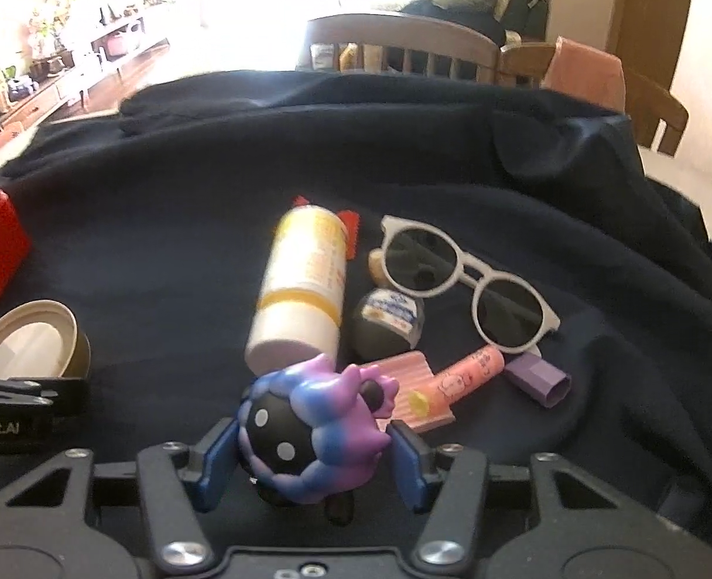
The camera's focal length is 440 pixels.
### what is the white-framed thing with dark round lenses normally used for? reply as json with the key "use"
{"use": "shielding your eyes from the sun"}

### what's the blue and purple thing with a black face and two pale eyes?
a small toy figure

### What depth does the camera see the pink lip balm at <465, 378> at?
8.5 inches

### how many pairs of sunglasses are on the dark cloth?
just one

